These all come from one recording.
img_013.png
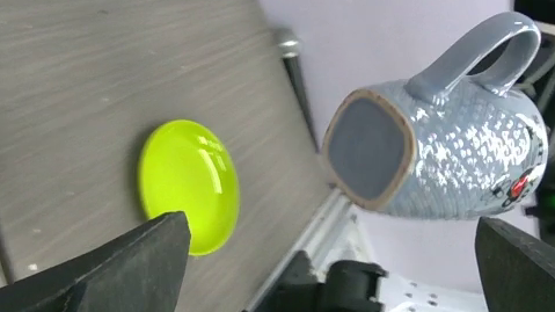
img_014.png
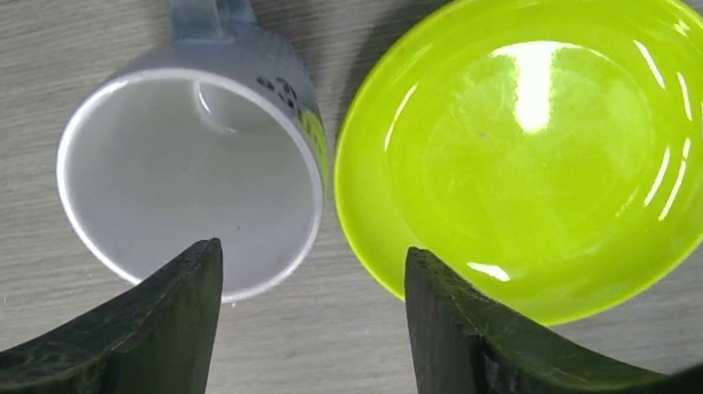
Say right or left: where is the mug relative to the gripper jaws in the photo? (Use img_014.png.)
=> left
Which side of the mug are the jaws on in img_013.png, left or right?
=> left
